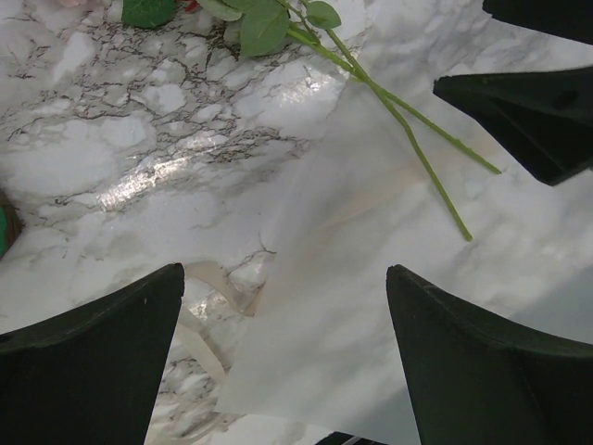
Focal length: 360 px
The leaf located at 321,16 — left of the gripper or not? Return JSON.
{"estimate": false}
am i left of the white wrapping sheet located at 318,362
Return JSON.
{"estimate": true}
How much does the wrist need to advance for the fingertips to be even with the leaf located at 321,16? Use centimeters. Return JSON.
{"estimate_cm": 21.8}
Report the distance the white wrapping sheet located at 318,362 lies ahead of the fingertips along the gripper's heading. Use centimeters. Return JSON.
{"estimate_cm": 4.6}
